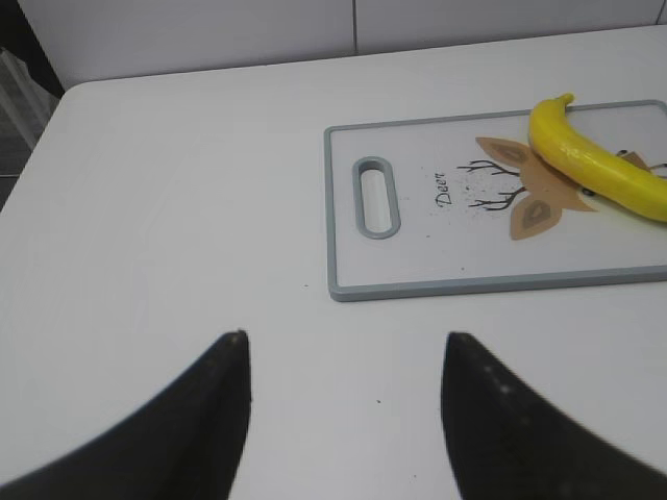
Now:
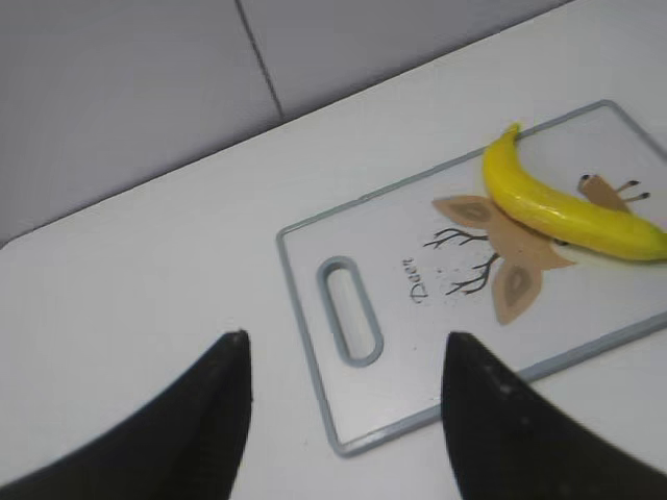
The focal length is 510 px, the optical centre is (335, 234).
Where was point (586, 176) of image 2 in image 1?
[624, 151]
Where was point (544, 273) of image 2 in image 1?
[564, 211]
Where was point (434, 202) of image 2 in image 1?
[477, 138]
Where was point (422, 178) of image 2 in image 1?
[472, 120]
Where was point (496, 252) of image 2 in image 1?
[524, 187]
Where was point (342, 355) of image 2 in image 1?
[358, 227]
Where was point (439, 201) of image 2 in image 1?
[482, 139]
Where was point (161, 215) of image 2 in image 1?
[222, 93]
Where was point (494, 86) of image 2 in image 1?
[557, 71]
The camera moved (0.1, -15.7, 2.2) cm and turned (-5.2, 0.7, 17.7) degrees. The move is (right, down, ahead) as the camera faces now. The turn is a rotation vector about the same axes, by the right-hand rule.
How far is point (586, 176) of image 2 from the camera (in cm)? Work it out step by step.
Same point in image 1: (624, 151)
Lens distortion: small
With the camera's turn undone = (624, 151) rotated by (5.2, -0.7, -17.7) degrees = (577, 19)
Disparity in y = 19 - 176 = -157 px
Pixels from centre = 19 - 234 = -215 px
Depth = (focal length * move down - pixels from centre * move ahead) / disparity = (510 * (-15.7) - (-215) * 2.2) / (-157) = (-8007 - (-473)) / (-157) = -7534 / (-157) = 48.0 cm
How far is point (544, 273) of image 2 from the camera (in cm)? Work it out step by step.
Same point in image 1: (564, 211)
Lens distortion: small
With the camera's turn undone = (564, 211) rotated by (5.2, -0.7, -17.7) degrees = (535, 97)
Disparity in y = 97 - 273 = -176 px
Pixels from centre = 97 - 234 = -137 px
Depth = (focal length * move down - pixels from centre * move ahead) / disparity = (510 * (-15.7) - (-137) * 2.2) / (-176) = (-8007 - (-301.4)) / (-176) = -7705.6 / (-176) = 43.8 cm
